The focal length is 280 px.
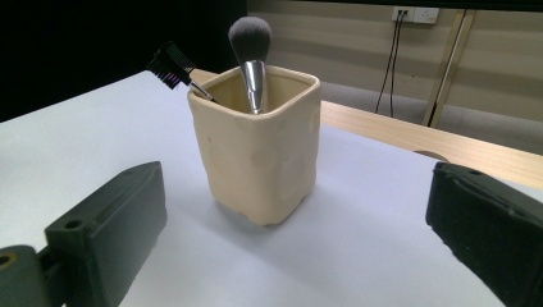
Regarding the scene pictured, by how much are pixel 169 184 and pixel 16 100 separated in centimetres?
76.1

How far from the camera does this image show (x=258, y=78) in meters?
0.23

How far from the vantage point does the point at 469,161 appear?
1.052 feet

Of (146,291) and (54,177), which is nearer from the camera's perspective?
(146,291)

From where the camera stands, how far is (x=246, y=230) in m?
0.23

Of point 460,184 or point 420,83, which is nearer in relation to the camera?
point 460,184

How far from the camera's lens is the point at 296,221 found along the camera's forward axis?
239mm

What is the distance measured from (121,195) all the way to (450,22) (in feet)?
4.54

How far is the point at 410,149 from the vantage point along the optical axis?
0.35 metres

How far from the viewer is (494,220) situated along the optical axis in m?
0.07

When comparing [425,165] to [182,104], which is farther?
[182,104]

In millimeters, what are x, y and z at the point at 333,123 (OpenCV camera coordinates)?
(92, -43, 408)

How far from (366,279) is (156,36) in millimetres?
1036

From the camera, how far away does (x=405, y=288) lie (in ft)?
0.62

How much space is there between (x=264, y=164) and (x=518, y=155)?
329 millimetres

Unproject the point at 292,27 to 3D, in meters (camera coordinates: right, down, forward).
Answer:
(0.115, -0.670, 1.480)

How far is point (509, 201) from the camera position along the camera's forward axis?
0.07 m

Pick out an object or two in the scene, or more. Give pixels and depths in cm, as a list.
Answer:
- cup (259, 154): 18.3 cm
- smaller black brush (172, 64): 19.3 cm
- makeup brush (250, 44): 22.3 cm
